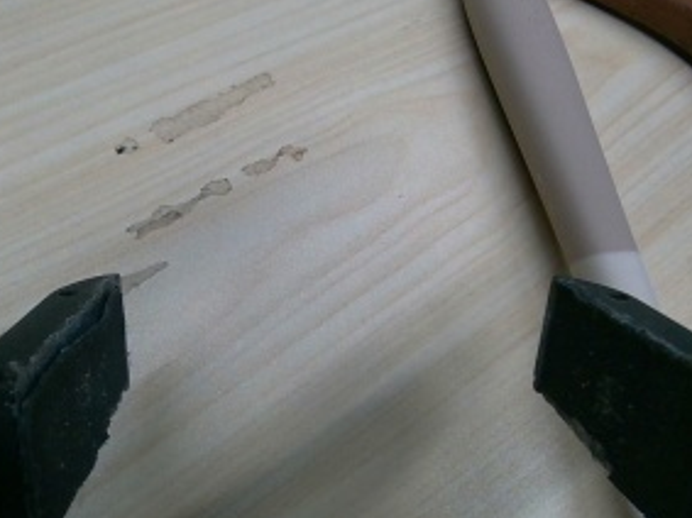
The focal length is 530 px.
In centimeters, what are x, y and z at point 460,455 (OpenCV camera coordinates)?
(2.5, 4.4, 12.0)

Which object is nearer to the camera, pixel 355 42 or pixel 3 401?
pixel 3 401

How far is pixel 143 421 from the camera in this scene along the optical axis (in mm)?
109

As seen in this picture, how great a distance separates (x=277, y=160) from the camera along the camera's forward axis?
0.144m

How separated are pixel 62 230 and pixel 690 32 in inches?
7.79

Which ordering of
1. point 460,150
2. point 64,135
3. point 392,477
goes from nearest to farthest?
point 392,477
point 64,135
point 460,150

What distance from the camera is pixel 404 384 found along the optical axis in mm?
124

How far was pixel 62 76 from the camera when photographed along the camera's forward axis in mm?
143

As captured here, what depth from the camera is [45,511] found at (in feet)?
0.204

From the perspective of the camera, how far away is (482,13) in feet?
0.552

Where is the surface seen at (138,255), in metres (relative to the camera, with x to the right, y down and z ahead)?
(-0.051, -0.001, 0.125)

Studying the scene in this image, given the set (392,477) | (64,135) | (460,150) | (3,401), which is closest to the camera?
(3,401)

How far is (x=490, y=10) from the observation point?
0.547 feet

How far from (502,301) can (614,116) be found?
0.078 meters

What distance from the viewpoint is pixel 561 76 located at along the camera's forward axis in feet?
0.504

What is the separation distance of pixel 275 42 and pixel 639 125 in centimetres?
11.4

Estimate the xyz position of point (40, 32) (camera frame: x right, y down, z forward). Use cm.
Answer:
(-9.0, -6.7, 14.8)

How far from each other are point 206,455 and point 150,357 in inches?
0.99

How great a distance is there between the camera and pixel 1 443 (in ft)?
0.188

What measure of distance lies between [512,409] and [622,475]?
0.146 ft

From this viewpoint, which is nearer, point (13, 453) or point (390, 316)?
point (13, 453)

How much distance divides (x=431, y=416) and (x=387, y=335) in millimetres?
21

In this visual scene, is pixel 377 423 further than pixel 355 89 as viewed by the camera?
No
